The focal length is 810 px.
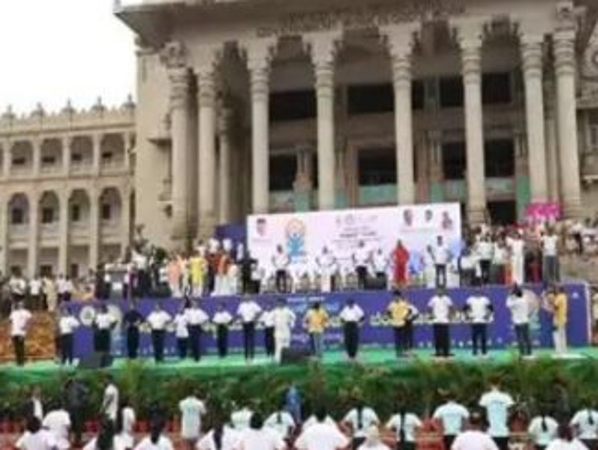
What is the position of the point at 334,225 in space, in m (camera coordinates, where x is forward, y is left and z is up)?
(24.26, -1.12, -0.03)

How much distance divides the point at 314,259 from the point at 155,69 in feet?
80.1

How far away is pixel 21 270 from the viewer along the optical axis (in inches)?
2222

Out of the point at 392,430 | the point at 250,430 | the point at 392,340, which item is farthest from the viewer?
the point at 392,340

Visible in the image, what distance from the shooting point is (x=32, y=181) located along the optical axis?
58239 mm

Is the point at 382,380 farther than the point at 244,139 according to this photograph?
No

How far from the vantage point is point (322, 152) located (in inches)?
1242

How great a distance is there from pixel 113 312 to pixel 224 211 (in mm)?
14107

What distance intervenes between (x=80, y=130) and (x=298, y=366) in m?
45.3

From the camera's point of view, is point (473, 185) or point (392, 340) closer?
point (392, 340)

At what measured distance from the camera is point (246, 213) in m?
36.9

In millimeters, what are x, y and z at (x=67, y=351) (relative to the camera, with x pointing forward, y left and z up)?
(20051, 5545, -3059)

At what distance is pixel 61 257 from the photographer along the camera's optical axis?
56935 millimetres

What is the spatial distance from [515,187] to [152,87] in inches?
837

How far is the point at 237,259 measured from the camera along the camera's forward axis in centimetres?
2614

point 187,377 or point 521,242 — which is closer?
point 187,377

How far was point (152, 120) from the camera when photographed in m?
44.5

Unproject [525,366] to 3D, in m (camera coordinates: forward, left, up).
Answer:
(14.95, -4.27, -2.66)

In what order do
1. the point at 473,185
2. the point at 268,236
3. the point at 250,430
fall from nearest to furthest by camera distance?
the point at 250,430 < the point at 268,236 < the point at 473,185

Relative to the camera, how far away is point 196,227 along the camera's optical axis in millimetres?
32622

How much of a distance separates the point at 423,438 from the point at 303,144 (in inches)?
947

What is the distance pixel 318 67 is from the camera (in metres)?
31.7

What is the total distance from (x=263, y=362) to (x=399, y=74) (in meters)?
16.7
